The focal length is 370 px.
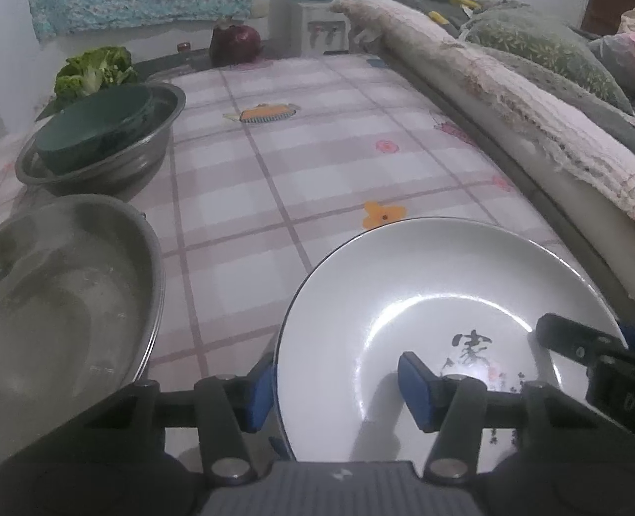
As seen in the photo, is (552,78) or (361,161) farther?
(552,78)

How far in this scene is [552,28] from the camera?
444 mm

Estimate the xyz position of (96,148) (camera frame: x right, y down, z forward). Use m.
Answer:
(-0.168, -0.084, 0.235)

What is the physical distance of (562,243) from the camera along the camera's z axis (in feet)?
0.862

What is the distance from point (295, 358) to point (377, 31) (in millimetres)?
626

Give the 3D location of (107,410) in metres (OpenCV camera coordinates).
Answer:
(-0.052, 0.037, 0.075)

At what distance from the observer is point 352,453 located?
140 millimetres

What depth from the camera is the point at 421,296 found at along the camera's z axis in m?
0.195

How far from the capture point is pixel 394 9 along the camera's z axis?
1.773 ft

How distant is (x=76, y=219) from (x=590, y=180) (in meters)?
0.402

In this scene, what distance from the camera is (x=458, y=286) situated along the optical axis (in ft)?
0.650

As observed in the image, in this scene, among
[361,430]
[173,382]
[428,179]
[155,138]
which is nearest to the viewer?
[361,430]

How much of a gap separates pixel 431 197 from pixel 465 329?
124 millimetres

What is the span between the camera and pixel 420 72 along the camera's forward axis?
0.479 meters

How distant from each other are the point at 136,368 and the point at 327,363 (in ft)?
0.278

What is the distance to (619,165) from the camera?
240 mm

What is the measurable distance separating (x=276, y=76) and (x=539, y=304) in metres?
0.421

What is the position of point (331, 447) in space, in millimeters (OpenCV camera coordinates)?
(5, 77, 136)

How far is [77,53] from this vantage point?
1.493 m

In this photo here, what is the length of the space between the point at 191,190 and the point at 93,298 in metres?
0.116

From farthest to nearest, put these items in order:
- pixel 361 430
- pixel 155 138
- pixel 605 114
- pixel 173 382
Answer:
pixel 605 114
pixel 155 138
pixel 173 382
pixel 361 430

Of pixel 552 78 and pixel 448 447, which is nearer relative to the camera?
pixel 448 447

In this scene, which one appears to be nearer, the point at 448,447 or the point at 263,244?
the point at 448,447
